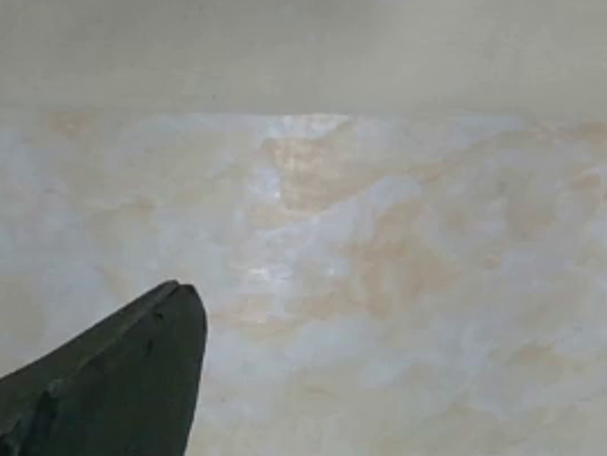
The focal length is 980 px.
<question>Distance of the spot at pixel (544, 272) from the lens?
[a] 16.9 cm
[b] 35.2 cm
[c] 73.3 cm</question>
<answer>[b] 35.2 cm</answer>
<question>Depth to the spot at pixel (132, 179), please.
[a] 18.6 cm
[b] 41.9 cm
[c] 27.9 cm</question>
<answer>[c] 27.9 cm</answer>
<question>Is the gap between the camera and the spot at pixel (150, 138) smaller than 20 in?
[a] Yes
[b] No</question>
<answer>[a] Yes</answer>
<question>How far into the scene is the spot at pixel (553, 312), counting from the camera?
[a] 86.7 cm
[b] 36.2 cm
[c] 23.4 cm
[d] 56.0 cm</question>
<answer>[b] 36.2 cm</answer>
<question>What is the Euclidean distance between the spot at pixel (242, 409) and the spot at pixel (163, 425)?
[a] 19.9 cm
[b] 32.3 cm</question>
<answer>[a] 19.9 cm</answer>
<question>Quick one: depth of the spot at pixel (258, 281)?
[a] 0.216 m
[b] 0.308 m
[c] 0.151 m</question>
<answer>[b] 0.308 m</answer>
